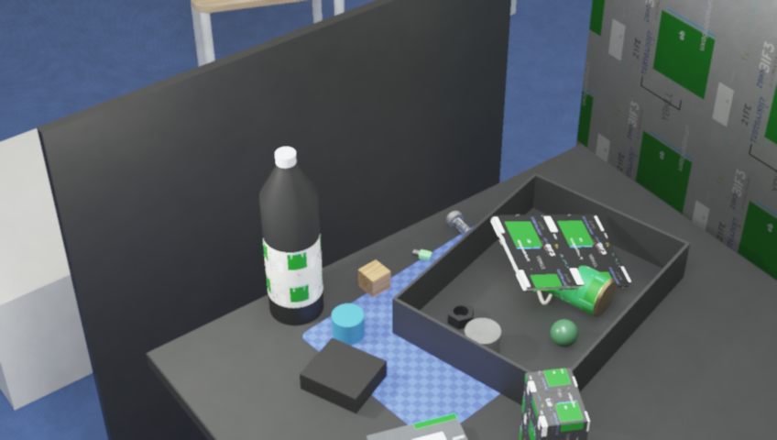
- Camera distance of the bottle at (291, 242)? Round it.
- Its depth is about 1.9 m.
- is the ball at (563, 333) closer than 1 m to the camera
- no
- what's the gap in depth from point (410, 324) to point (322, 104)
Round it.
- Close to 0.3 m.
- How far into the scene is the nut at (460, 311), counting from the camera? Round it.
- Roughly 2.0 m.
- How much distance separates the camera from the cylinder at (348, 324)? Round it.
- Somewhere near 1.9 m.
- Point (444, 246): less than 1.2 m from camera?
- no
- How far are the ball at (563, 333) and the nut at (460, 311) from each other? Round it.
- It's about 0.2 m.
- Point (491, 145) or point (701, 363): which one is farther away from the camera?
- Point (491, 145), I'd say.
